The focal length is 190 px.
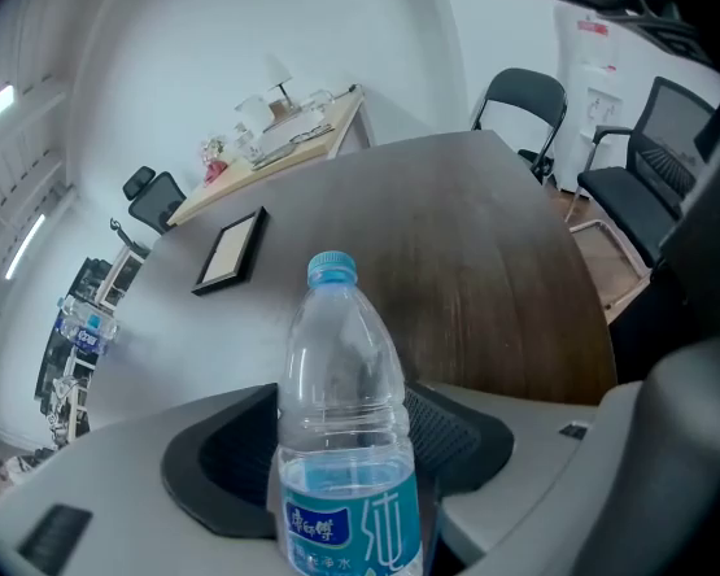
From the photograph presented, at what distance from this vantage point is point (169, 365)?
0.663 ft

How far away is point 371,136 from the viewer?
1188 mm

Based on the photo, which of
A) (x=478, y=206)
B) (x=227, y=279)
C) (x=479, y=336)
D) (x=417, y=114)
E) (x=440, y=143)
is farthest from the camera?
(x=417, y=114)

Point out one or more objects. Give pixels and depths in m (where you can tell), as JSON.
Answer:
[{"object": "bottle", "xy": [339, 385]}, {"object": "desk", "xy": [502, 254], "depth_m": 0.151}]

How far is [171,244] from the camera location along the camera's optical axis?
0.47 metres

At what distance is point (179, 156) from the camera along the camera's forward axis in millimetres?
1255

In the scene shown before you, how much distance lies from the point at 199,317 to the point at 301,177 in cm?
30.6

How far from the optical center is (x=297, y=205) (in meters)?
0.28

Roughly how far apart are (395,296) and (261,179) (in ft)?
1.90

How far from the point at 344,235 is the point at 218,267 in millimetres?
211

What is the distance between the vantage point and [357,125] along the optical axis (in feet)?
3.63

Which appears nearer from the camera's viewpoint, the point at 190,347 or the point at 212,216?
the point at 190,347

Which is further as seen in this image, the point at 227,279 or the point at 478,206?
the point at 227,279

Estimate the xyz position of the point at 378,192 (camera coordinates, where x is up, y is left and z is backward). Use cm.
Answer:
(12.4, -2.5, -23.9)

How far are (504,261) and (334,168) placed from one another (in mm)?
306

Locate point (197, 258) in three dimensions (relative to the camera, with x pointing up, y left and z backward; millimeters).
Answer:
(60, 330, -321)

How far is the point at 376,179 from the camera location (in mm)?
256

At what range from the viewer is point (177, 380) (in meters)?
0.18
